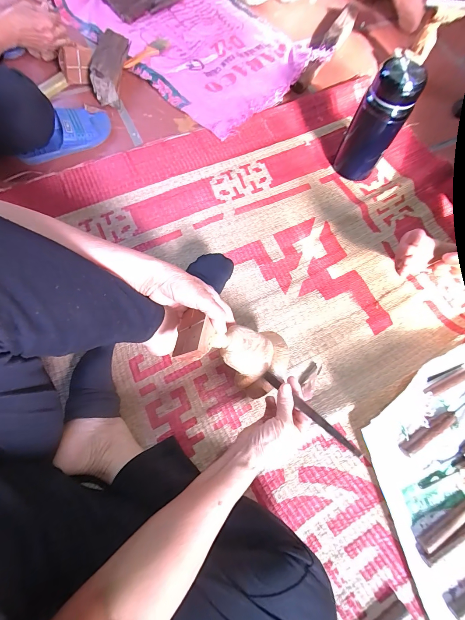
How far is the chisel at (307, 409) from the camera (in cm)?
39.5
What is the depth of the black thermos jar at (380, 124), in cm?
58.7
